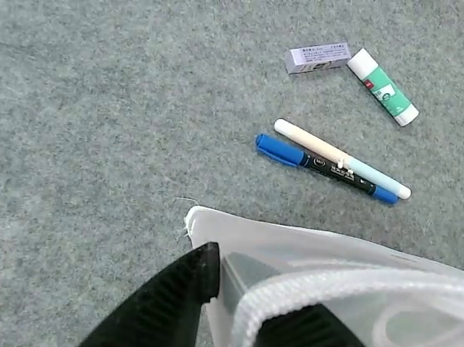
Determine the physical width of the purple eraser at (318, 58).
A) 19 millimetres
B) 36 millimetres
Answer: A
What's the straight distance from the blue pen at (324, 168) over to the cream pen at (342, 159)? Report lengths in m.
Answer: 0.016 metres
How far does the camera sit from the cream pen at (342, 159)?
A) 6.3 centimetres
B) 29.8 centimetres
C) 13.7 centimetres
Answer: B
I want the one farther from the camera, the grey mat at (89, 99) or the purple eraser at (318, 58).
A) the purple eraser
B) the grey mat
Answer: A
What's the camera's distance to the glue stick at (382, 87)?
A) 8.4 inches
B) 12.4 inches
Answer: B
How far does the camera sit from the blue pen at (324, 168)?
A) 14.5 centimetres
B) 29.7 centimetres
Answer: B
